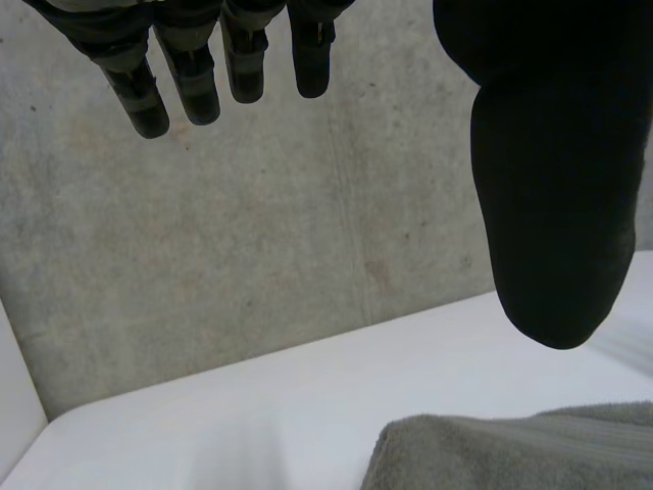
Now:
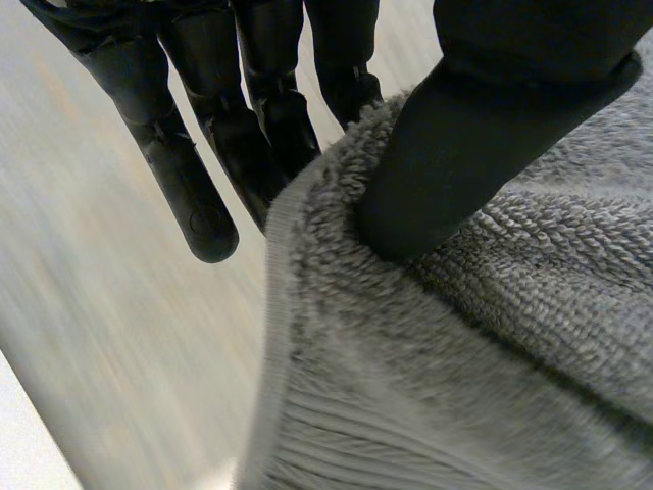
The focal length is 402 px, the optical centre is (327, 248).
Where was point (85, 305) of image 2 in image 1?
[58, 211]
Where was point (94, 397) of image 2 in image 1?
[49, 290]
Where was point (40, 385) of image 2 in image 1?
[3, 267]
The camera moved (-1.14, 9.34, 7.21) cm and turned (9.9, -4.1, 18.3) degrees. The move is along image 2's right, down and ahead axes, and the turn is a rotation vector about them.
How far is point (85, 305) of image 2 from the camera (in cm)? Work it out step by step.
In image 1: (58, 211)
Lens distortion: small
Without the rotation = (58, 211) rotated by (-9.9, 4.1, -18.3) degrees = (106, 359)
Disparity in y = 359 − 305 = 54 px
Pixels from centre = 359 − 248 = 111 px
Depth = (focal length × move down − pixels from centre × move ahead) ÷ disparity = (402 × 9.34 − 111 × 7.21) ÷ 54 = (3754.68 − 800.31) ÷ 54 = 2954.37 ÷ 54 = 54.7 cm
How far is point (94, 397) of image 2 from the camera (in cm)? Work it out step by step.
In image 1: (49, 290)
Lens distortion: small
Without the rotation = (49, 290) rotated by (-9.9, 4.1, -18.3) degrees = (114, 440)
Disparity in y = 440 − 397 = 43 px
Pixels from centre = 440 − 248 = 192 px
Depth = (focal length × move down − pixels from centre × move ahead) ÷ disparity = (402 × 9.34 − 192 × 7.21) ÷ 43 = (3754.68 − 1384.32) ÷ 43 = 2370.36 ÷ 43 = 55.1 cm
